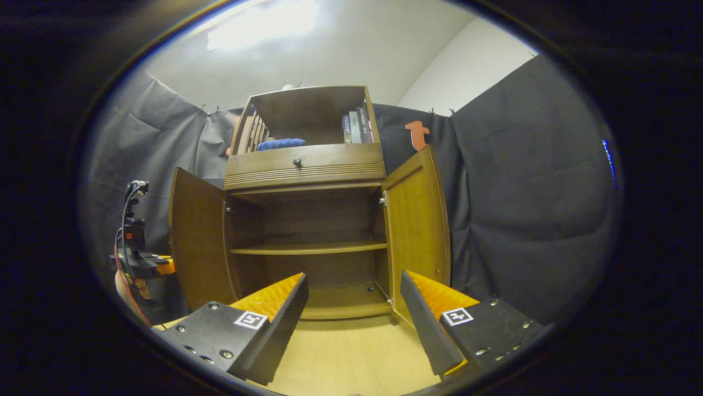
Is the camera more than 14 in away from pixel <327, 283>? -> Yes.
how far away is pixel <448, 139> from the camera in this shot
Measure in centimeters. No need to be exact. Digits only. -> 109
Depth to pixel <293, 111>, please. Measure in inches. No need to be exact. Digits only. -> 31
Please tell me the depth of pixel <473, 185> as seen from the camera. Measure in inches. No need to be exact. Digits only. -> 39
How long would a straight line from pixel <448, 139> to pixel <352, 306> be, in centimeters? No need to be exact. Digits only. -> 133
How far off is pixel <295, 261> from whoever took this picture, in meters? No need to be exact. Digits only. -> 0.84
